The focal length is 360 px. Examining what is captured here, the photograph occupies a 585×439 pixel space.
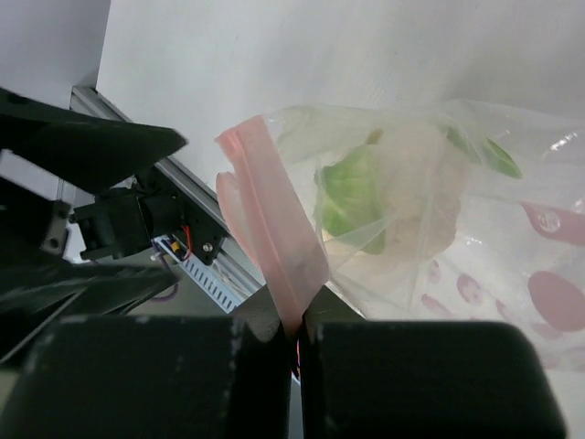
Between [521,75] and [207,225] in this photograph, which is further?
[207,225]

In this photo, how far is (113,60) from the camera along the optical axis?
0.57 m

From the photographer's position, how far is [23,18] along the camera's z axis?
52.3 centimetres

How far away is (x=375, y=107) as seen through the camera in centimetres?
38.1

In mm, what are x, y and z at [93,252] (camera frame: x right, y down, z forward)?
(-244, 62, 429)

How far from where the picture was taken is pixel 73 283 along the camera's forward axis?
149mm

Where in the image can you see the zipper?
(272, 224)

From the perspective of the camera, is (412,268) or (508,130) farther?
(412,268)

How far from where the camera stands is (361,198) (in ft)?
1.22

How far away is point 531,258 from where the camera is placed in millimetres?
326

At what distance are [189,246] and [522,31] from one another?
490 mm

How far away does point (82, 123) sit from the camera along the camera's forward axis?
197 millimetres

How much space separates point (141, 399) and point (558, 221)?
37.3 cm

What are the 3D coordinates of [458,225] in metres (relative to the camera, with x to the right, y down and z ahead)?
(0.167, 0.023, 0.356)

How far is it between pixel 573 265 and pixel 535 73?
0.17 metres

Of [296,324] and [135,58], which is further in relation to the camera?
[135,58]

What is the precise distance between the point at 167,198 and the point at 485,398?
0.54 metres

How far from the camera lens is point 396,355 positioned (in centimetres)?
3.1
